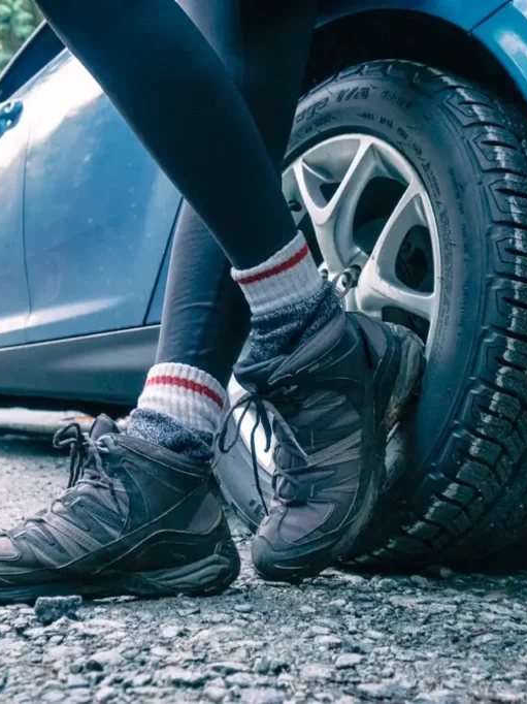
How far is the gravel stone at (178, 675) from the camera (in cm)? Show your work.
Endpoints: (156, 673), (205, 681)
Actual size: about 4.8 cm
Size in pixels = sqrt((205 - 156)^2 + (681 - 673)^2) = 50 px
Focal length: about 910 px
Depth = focal length * actual size / size in pixels = 910 * 4.8 / 50 = 87.4 cm
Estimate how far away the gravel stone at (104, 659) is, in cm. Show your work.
Endpoints: (88, 661), (124, 657)
Actual size: about 3.6 cm
Size in pixels = sqrt((124 - 88)^2 + (661 - 657)^2) = 36 px
Depth = focal length * actual size / size in pixels = 910 * 3.6 / 36 = 91.0 cm
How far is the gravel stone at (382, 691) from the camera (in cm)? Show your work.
Endpoints: (357, 691), (408, 688)
Actual size: about 4.9 cm
Size in pixels = sqrt((408 - 357)^2 + (691 - 688)^2) = 51 px
Depth = focal length * actual size / size in pixels = 910 * 4.9 / 51 = 87.4 cm
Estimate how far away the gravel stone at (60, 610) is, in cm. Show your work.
Endpoints: (33, 606), (81, 604)
Actual size: about 5.7 cm
Size in pixels = sqrt((81 - 33)^2 + (606 - 604)^2) = 48 px
Depth = focal length * actual size / size in pixels = 910 * 5.7 / 48 = 108.1 cm
